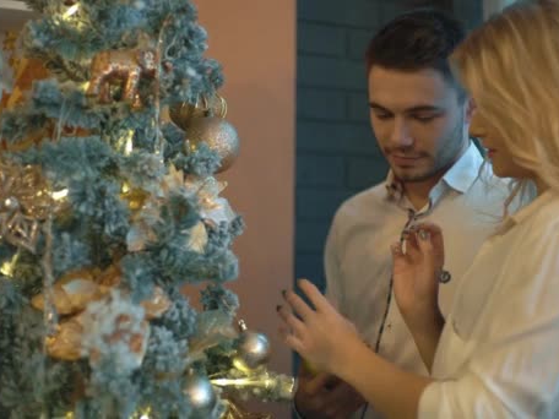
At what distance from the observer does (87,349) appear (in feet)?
2.63

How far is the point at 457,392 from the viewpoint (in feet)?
2.85

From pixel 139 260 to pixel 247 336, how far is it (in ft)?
0.89

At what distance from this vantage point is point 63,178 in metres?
0.86

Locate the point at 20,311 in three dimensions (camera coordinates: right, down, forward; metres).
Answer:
(-0.31, 0.12, 0.92)

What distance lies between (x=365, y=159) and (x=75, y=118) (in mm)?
1442

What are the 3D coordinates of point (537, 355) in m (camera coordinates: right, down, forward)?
(0.29, 0.16, 0.82)

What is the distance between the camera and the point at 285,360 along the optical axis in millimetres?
1638

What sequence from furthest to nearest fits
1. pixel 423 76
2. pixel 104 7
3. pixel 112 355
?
pixel 423 76, pixel 104 7, pixel 112 355

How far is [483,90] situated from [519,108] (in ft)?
0.21

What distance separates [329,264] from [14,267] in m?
0.83

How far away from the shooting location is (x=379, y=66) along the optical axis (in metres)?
1.44

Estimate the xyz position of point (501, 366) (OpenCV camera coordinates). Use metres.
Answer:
(0.25, 0.18, 0.83)

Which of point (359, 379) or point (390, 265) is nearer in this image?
point (359, 379)

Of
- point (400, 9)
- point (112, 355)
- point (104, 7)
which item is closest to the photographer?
point (112, 355)

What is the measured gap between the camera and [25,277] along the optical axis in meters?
0.93

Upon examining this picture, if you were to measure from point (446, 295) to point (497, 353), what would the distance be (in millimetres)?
533

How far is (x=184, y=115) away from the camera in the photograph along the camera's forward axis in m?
1.16

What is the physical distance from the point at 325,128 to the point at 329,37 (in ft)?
0.88

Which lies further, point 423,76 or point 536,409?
point 423,76

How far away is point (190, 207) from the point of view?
2.87 ft

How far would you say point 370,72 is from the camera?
1.47 metres
